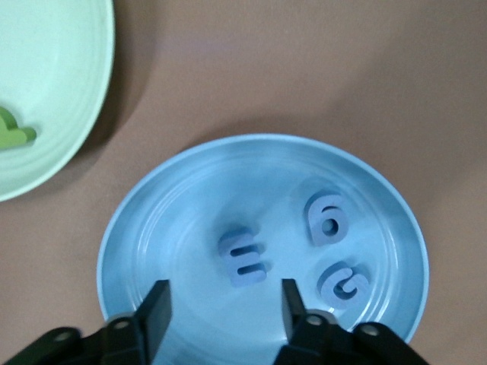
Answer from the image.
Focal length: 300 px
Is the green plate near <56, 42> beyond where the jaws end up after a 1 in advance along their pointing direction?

No

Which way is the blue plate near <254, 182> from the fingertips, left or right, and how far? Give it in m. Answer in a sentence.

With respect to the gripper tips, the lateral displacement of the blue plate near <254, 182> is 0.017 m to the right.

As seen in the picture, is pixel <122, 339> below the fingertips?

Yes.

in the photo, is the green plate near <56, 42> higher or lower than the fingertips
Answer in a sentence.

In the photo, the green plate near <56, 42> appears higher than the fingertips.

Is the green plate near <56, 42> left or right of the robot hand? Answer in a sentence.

Horizontally, the green plate near <56, 42> is offset from the gripper to the left.

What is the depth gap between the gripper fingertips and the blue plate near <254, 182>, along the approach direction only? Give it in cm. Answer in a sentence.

The axial distance from the jaws to the blue plate near <254, 182> is 2.2 cm.

